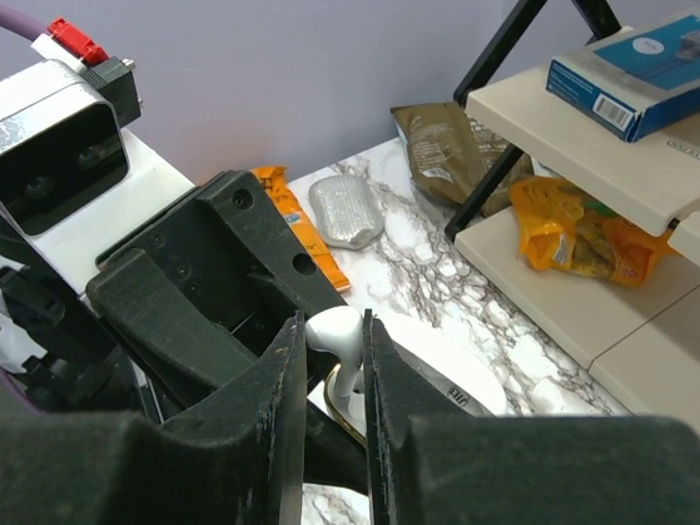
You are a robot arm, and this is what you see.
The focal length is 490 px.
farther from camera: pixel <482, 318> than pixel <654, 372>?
yes
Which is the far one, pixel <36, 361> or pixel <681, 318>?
pixel <681, 318>
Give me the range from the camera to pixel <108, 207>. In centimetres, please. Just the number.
17.8
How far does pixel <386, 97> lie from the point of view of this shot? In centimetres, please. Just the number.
83.8
